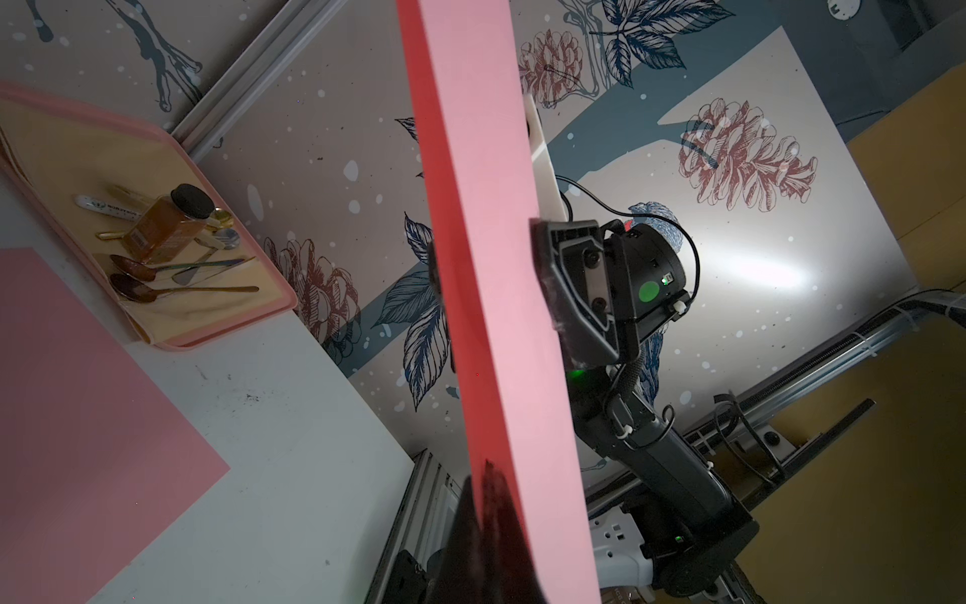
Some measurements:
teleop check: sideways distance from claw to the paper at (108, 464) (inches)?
Left 13.2 inches
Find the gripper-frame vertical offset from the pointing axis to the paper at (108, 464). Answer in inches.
Down 7.0 inches
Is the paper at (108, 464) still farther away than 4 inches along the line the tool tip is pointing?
Yes
